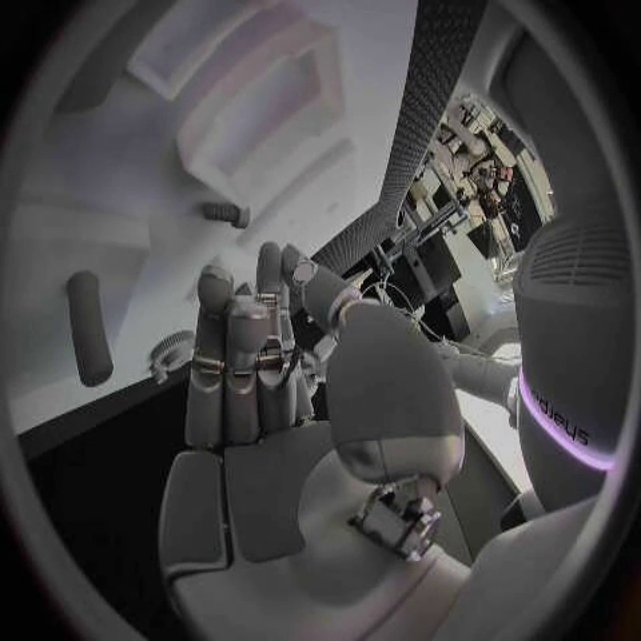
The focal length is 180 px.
**So how far away from us is point <393, 171> in this picture?
[A] 20.1 centimeters [B] 38.0 centimeters [C] 10.6 centimeters [D] 72.0 centimeters**
A

**For this image, determine the depth of point <299, 142>.
[A] 5.1 centimeters [B] 3.5 centimeters [C] 10.8 centimeters [D] 7.4 centimeters**
D

**Could you figure out which of point <357, 127> and point <339, 178> is farther away?
[A] point <339, 178> [B] point <357, 127>**
A

